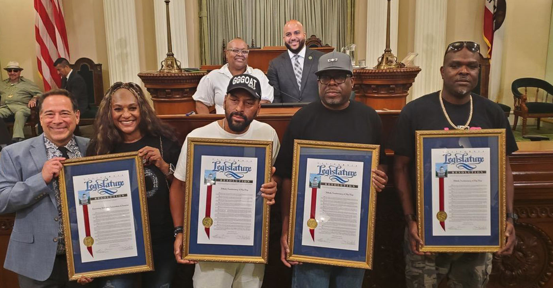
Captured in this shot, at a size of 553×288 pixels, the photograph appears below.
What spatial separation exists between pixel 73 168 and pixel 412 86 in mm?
6454

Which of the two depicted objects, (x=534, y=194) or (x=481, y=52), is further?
(x=481, y=52)

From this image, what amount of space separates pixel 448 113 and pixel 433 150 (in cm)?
22

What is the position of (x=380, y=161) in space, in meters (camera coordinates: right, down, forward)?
(0.52, 0.09, 2.00)

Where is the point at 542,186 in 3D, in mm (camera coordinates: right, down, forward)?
(1612, 258, 2445)

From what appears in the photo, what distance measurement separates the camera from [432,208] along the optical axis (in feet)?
6.32

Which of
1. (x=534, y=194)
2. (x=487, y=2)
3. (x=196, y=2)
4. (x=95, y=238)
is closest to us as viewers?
(x=95, y=238)

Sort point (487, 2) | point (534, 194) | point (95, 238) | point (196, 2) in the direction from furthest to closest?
1. point (196, 2)
2. point (487, 2)
3. point (534, 194)
4. point (95, 238)

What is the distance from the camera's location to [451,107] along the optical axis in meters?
1.98

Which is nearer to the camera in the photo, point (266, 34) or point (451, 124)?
point (451, 124)

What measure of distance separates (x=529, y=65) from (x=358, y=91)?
18.1ft

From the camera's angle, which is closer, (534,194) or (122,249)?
(122,249)

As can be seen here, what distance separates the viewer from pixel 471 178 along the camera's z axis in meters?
1.91

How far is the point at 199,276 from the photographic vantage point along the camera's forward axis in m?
1.96

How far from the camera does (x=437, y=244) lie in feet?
6.37

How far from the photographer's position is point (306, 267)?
1.95 metres

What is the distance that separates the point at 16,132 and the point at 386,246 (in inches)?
260

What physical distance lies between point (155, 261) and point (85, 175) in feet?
1.87

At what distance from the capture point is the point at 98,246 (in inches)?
74.4

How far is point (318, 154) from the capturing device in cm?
185

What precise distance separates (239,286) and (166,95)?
3331 millimetres

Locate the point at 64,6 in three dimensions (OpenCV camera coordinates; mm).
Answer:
(-3999, -2610, 7617)

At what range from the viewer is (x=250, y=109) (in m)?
1.94
